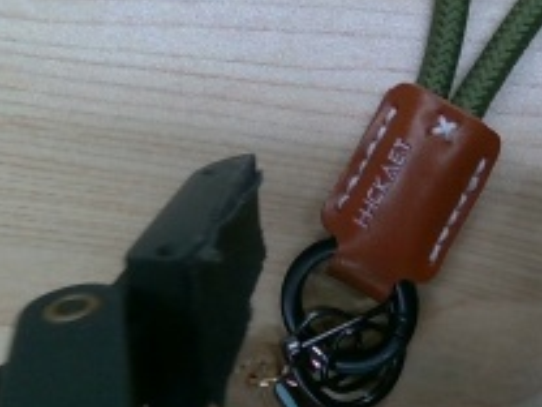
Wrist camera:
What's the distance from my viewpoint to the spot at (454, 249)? 11 centimeters
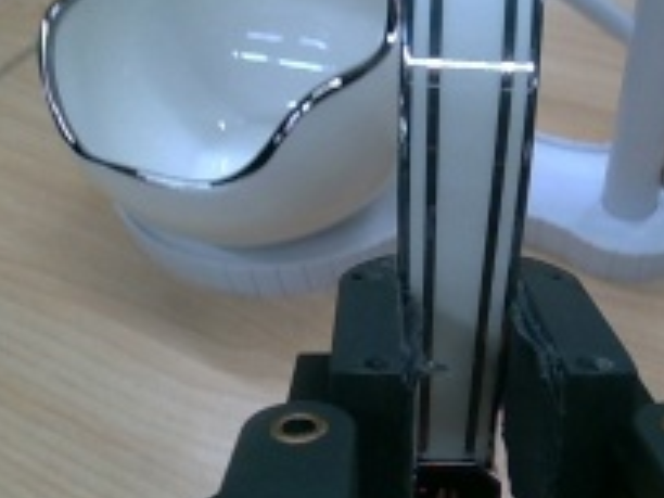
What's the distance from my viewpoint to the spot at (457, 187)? 8 centimeters
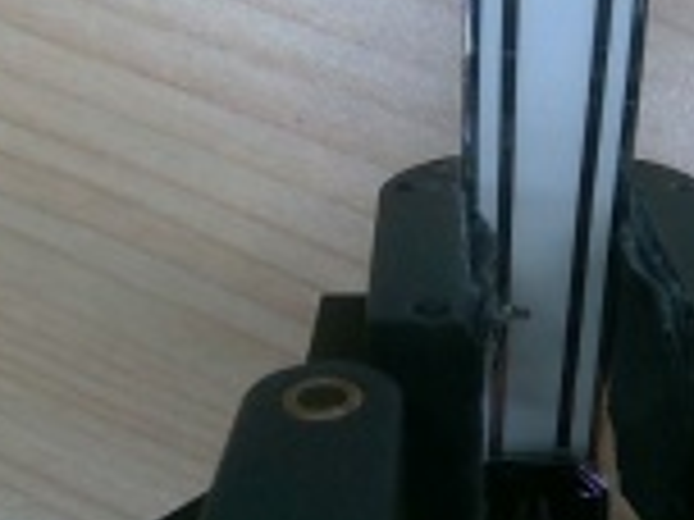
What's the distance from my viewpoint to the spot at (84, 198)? 13 centimeters
